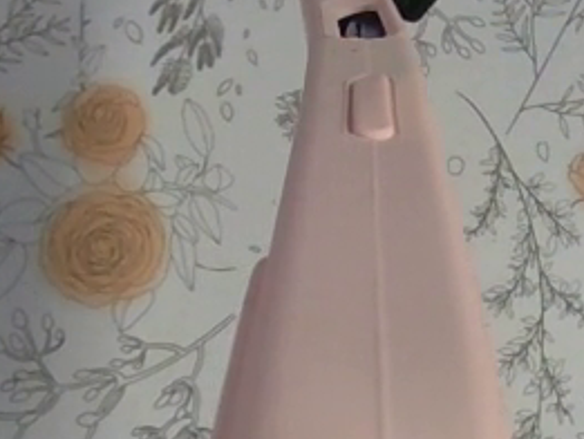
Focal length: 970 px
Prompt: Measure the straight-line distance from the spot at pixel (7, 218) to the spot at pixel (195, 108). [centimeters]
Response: 6.9 cm

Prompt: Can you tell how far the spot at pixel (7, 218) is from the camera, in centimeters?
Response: 31.0 cm

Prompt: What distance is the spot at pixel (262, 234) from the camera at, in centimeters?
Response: 31.1 cm

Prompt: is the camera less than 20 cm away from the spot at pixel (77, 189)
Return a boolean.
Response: false

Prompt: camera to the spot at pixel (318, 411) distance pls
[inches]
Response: 2.6 in

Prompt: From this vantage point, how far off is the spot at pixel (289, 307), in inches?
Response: 2.9 in

